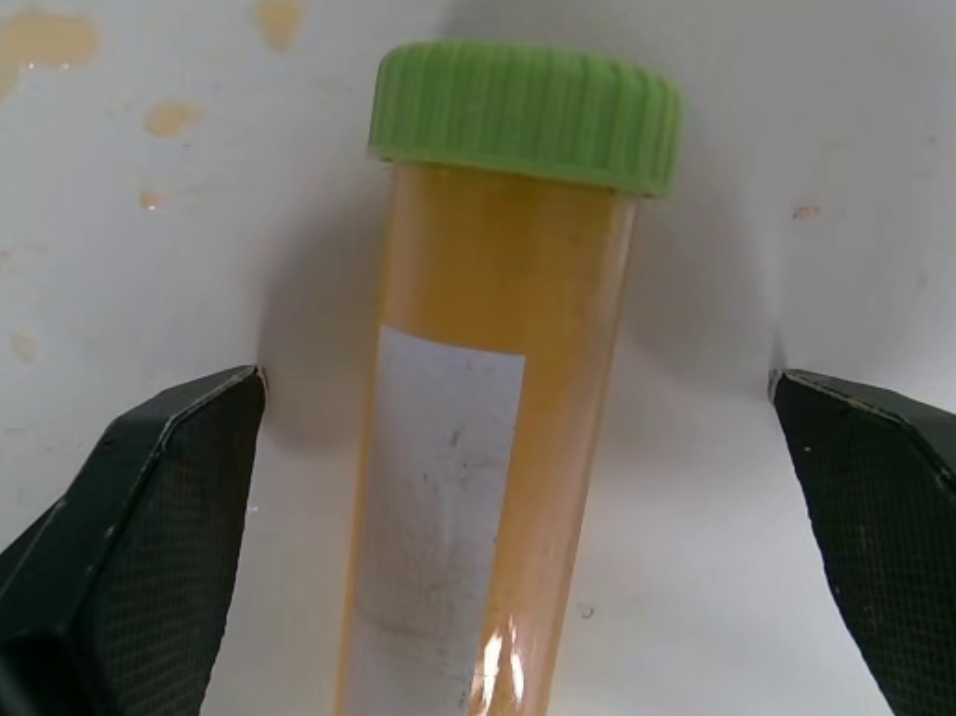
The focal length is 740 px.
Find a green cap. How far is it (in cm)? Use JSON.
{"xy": [541, 112], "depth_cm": 7.4}
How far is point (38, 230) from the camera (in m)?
0.112
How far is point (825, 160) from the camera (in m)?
0.096
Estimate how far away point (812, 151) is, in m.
0.096
